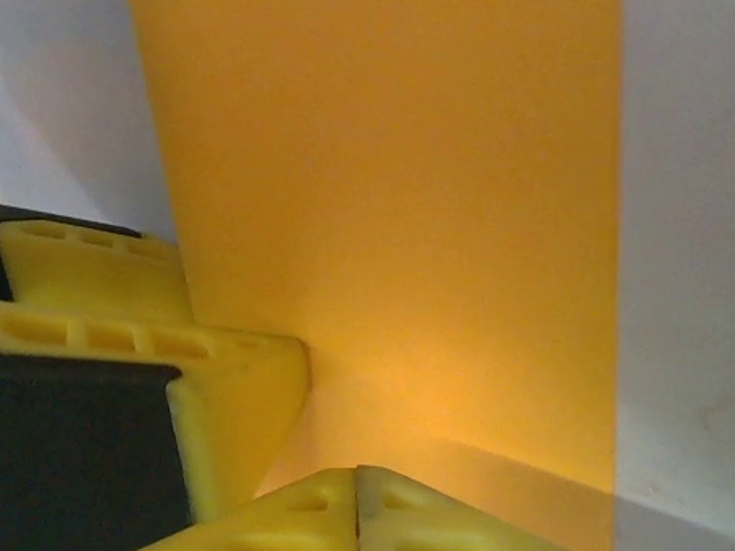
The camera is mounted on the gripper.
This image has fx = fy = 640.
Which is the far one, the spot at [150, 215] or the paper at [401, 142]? The spot at [150, 215].
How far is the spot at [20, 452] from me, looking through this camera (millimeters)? Roughly 92mm.
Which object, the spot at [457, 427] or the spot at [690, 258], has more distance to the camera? The spot at [457, 427].
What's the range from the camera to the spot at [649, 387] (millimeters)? Roughly 93mm.
